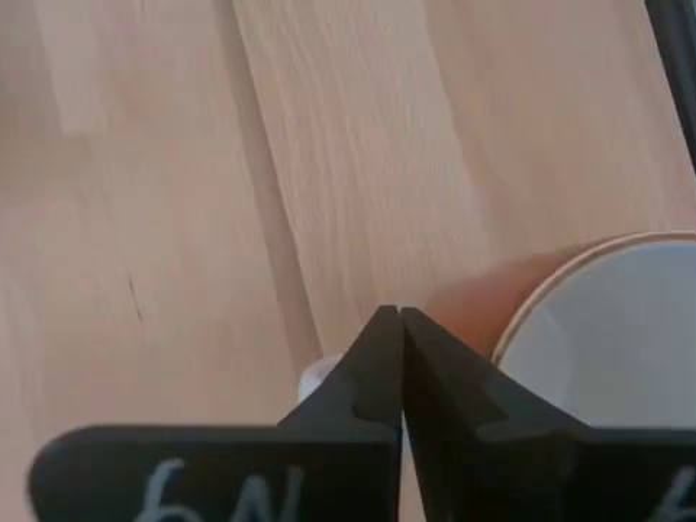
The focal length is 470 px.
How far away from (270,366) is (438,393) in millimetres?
198

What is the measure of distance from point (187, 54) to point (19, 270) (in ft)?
0.49

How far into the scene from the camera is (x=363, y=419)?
0.06 meters

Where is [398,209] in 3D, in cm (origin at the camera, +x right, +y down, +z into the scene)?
(2.3, -2.4, 21.7)

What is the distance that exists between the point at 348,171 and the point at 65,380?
185 millimetres

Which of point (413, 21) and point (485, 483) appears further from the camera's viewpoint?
point (413, 21)

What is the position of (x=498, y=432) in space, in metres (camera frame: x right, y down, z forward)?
(0.018, 0.021, 0.056)

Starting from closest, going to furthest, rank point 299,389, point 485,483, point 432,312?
point 485,483, point 432,312, point 299,389

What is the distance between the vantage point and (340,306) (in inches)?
8.39

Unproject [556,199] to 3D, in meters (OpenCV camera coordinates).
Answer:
(0.101, -0.030, 0.228)

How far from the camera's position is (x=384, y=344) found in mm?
85

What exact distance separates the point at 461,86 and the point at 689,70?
5.49 inches

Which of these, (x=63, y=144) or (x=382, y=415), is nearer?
(x=382, y=415)

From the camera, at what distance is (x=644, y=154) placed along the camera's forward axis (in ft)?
0.76

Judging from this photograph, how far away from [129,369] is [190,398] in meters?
0.04

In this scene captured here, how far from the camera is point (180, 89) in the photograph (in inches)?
10.31

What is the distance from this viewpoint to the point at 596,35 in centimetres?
23.4

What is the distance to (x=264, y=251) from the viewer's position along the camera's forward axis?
0.854 feet

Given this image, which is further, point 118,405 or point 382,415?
point 118,405

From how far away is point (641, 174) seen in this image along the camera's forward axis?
0.759 feet

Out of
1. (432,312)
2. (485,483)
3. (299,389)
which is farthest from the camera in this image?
(299,389)

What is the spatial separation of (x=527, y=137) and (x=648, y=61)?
0.08 meters

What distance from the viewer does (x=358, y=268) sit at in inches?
8.44
